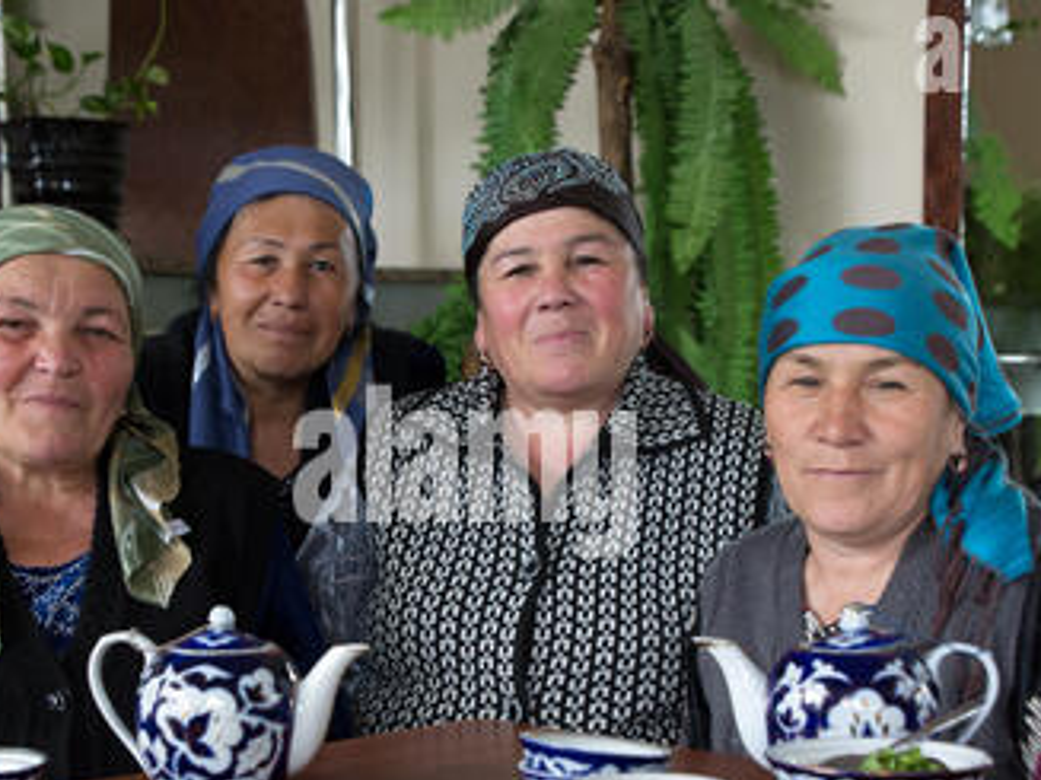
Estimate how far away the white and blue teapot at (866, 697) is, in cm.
137.8
